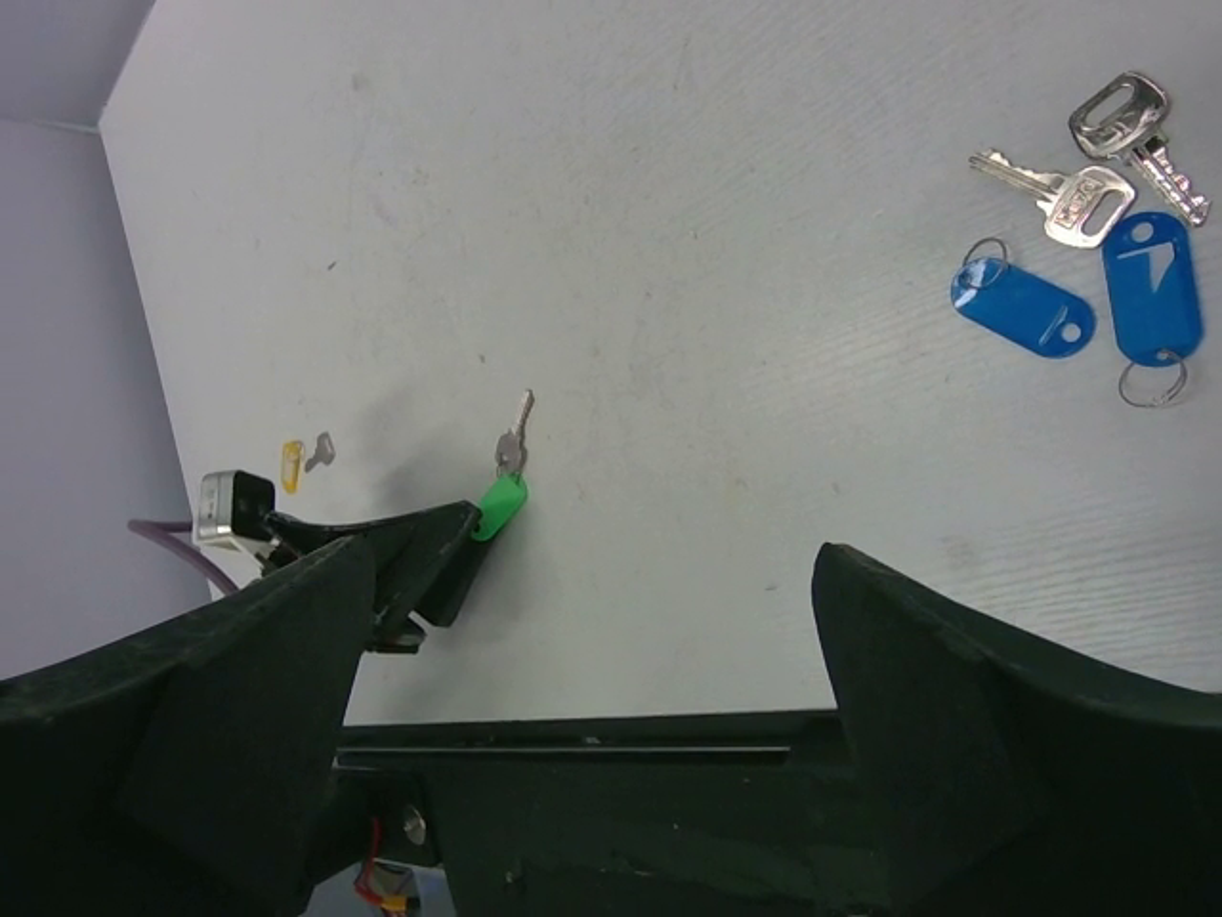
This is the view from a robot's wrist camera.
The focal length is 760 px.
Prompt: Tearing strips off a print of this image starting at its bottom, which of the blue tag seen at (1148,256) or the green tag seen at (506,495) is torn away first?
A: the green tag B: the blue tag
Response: A

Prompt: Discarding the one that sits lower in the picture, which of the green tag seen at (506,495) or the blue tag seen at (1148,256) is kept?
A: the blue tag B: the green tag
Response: A

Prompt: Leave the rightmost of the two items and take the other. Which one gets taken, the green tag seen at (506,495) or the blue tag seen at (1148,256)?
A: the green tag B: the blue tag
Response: A

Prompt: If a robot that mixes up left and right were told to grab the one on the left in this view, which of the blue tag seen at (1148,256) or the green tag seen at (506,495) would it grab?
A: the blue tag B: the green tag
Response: A

